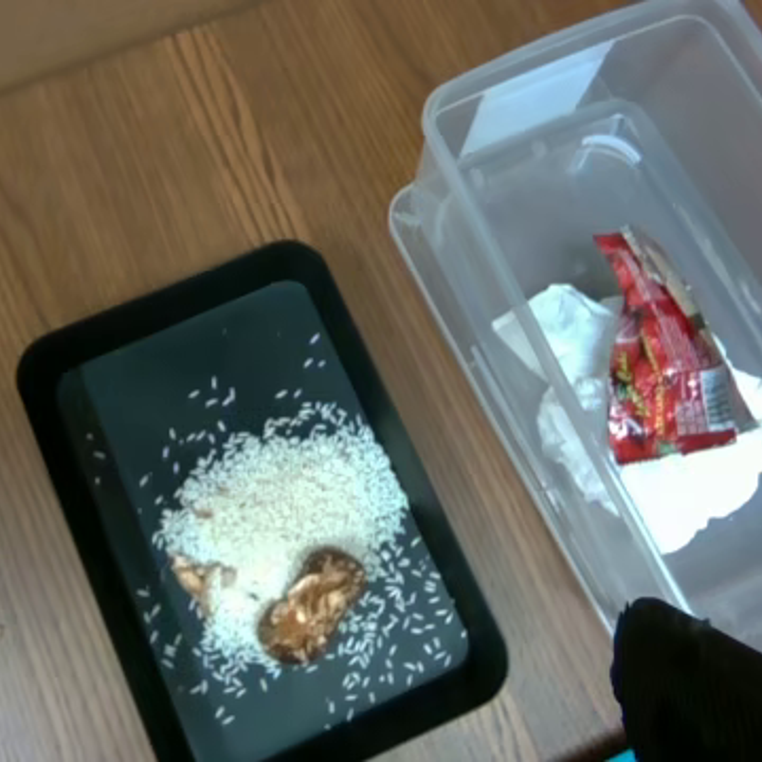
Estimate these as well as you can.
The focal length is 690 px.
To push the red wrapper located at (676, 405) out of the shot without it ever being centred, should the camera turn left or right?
Left
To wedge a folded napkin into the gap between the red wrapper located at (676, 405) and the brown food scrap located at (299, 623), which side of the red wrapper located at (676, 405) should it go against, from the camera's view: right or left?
Left
